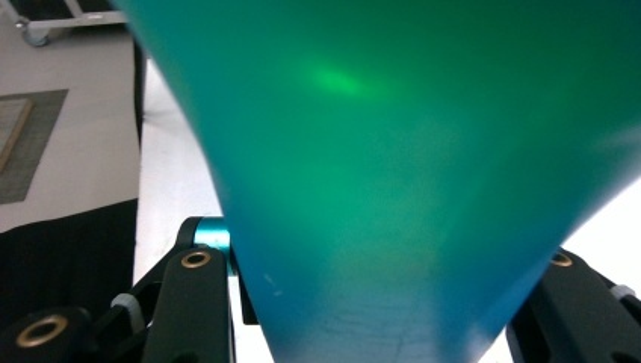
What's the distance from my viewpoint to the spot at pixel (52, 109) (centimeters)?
130.9
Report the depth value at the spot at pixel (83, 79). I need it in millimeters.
1437
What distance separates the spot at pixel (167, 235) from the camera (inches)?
11.2
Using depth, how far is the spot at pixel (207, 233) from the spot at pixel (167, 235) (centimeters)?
22.2
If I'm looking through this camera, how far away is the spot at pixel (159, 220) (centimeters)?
29.3
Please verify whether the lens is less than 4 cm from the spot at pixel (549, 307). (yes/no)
no
